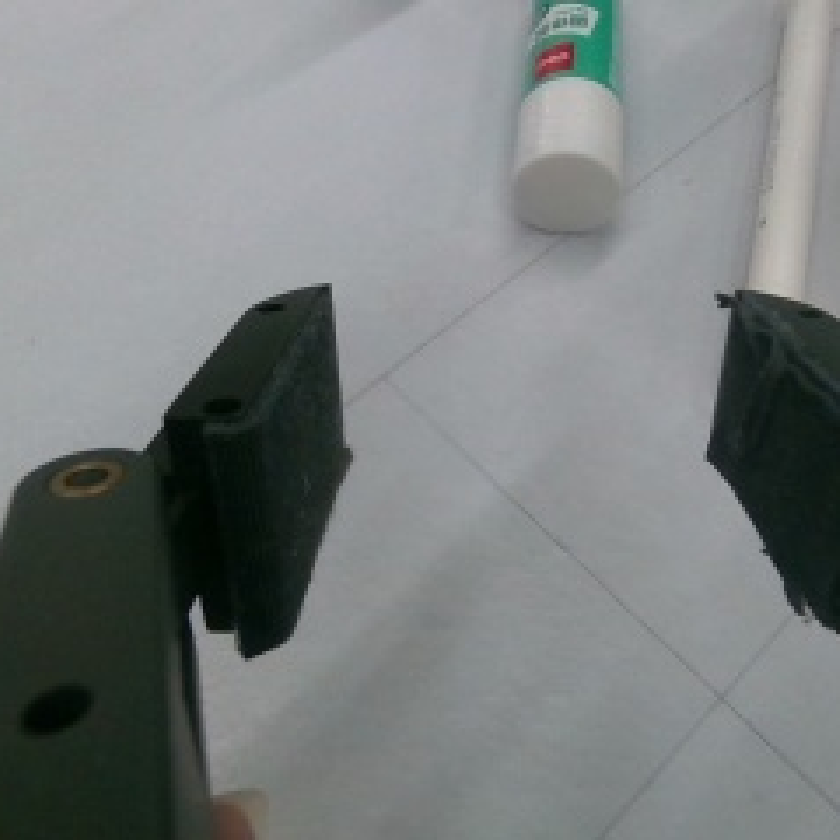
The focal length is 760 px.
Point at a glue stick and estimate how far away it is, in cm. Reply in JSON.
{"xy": [568, 127], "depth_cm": 17.0}
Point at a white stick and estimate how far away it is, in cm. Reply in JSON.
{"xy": [792, 166], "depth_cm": 18.3}
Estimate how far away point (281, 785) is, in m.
0.125
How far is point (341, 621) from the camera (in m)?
0.139
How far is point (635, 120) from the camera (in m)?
0.205
